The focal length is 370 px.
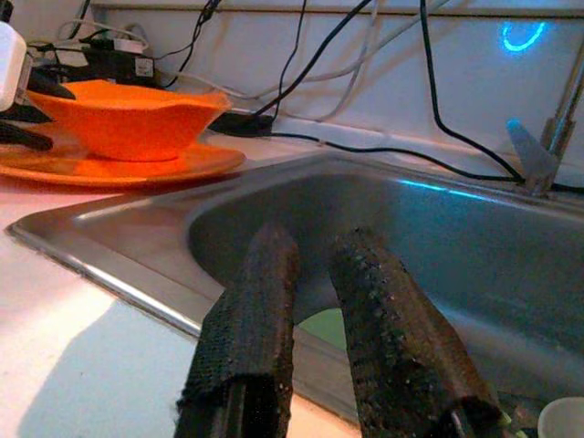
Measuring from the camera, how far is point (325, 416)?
10.9 cm

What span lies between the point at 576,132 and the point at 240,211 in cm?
43.6

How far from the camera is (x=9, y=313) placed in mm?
142

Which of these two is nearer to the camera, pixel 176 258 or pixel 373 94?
pixel 176 258

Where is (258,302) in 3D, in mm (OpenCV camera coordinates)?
(-6, 16, 67)

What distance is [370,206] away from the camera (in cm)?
47.5

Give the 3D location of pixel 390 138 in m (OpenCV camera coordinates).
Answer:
(0.150, -0.119, 0.558)

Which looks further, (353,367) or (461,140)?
(461,140)

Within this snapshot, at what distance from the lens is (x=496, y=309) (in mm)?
444

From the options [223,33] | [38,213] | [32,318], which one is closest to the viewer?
[32,318]

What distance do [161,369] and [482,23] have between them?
534 millimetres

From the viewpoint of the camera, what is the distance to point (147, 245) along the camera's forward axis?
0.202 metres

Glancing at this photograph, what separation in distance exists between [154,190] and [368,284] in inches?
9.71

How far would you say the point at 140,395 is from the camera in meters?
0.113

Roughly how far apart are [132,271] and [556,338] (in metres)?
0.468

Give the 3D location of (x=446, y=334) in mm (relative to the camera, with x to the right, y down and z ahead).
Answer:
(27, 21, 63)

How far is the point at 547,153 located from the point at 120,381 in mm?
456

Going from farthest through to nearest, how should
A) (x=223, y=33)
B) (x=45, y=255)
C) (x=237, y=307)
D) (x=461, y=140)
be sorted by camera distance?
(x=223, y=33) → (x=461, y=140) → (x=45, y=255) → (x=237, y=307)

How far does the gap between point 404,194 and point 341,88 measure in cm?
21.6

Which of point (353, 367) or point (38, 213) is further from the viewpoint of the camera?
point (38, 213)

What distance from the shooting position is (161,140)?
32.2 cm

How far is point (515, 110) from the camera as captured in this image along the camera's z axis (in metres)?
0.468

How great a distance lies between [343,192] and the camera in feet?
1.520
